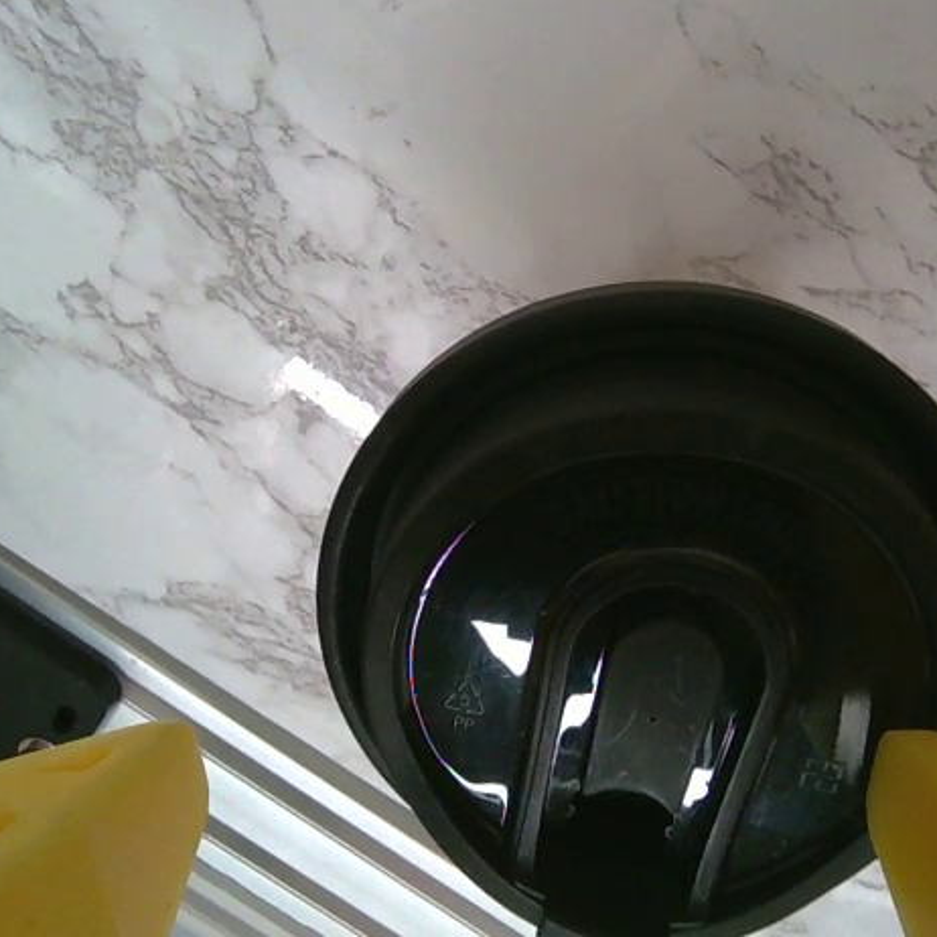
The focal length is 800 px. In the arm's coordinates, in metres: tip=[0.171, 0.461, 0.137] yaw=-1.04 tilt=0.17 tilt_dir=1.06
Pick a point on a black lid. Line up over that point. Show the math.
Black lid: at (666, 613)
Spot straight below the gripper: (540, 751)
Error right in the image ~ 0.014 m
Error up in the image ~ 0.020 m
Image right, in the arm's axes = (cos(yaw), sin(yaw)) = (cos(-1.04), sin(-1.04)) = (0.506, -0.862)
Image up, in the arm's axes = (-sin(yaw), cos(yaw)) = (0.862, 0.506)
Move = error right * image right + error up * image up = 0.014 * (0.506, -0.862) + 0.020 * (0.862, 0.506) = (0.024, -0.002) m
Target = tip + move = (0.171, 0.461) + (0.024, -0.002) = (0.195, 0.459) m
Length of the move = sqrt(0.024**2 + (-0.002)**2) = 0.024 m
Lined up already (within 0.02 m)? 0.024 >= 0.02, so no
